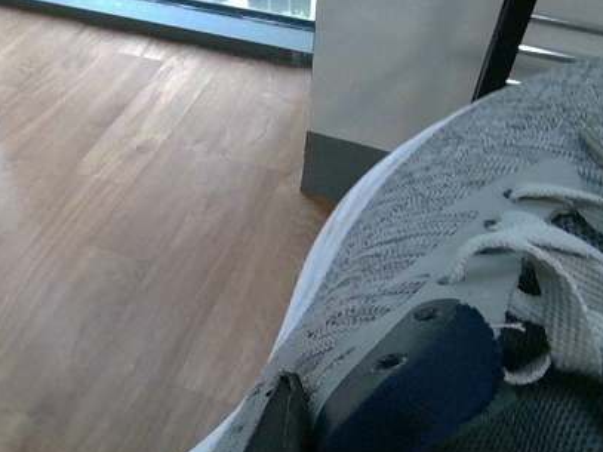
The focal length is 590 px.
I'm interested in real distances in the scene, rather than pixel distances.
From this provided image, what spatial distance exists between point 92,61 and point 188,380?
0.778 meters

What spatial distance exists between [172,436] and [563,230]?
62.1 cm

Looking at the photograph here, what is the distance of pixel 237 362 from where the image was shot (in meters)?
0.726

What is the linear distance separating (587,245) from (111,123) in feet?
3.468

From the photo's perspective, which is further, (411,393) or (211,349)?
(211,349)

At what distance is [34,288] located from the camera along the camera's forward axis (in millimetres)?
801

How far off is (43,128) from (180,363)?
1.896 feet

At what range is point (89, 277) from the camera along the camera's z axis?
2.681 ft

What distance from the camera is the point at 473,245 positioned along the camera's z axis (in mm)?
110

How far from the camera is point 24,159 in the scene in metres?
0.995

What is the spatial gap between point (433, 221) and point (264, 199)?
0.811 meters

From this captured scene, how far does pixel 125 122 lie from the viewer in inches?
42.13

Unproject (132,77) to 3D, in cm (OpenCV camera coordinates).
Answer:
(-33.5, -29.3, 116.8)

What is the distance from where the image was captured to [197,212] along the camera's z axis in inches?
35.99

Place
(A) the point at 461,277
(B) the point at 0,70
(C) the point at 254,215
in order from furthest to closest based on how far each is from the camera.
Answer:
(B) the point at 0,70
(C) the point at 254,215
(A) the point at 461,277

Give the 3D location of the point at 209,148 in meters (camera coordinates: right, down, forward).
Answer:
(-0.160, -0.132, 1.026)

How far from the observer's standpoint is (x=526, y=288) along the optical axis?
102 mm

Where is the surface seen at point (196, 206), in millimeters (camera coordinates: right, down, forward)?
(-166, -30, 925)

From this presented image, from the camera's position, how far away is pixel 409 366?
7.0 centimetres

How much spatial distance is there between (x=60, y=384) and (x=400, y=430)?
721mm

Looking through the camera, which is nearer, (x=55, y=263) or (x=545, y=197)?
(x=545, y=197)

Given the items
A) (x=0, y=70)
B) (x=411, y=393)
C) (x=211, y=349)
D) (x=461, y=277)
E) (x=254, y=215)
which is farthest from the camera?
(x=0, y=70)

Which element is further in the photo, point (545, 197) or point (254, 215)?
point (254, 215)
